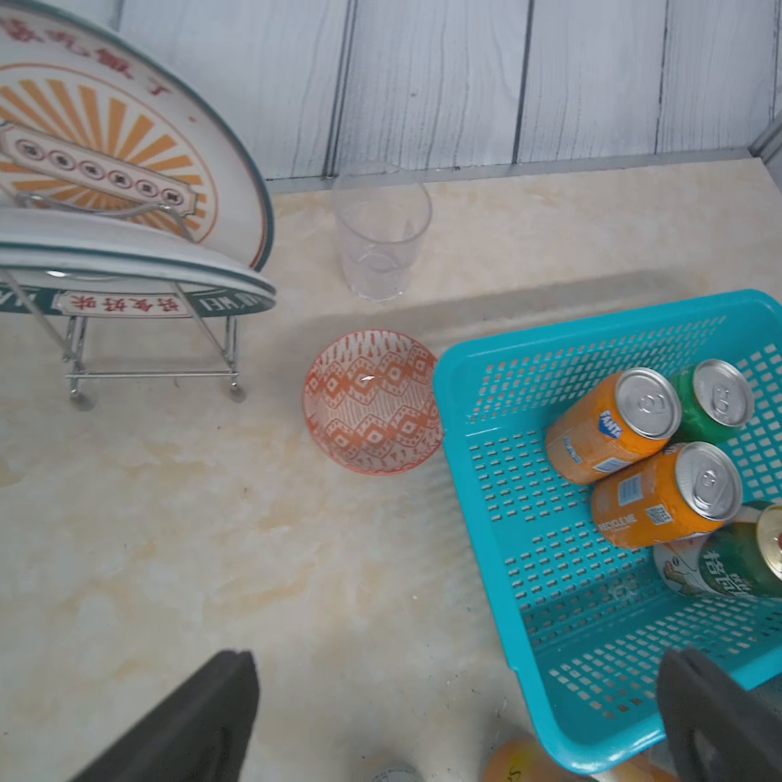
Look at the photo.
<question>how far do the fingers have to go forward to get to the turquoise basket at (582, 325)
Tell me briefly.</question>
<answer>Looks like 0.281 metres.</answer>
<question>Horizontal alignment with the turquoise basket at (582, 325) requires moving which way, left or right? Tell me briefly.</question>
<answer>Easy: right.</answer>
<question>Horizontal alignment with the orange-patterned bowl at (373, 403) requires moving which way, left or right? Tell me briefly.</question>
<answer>I'd say left.</answer>
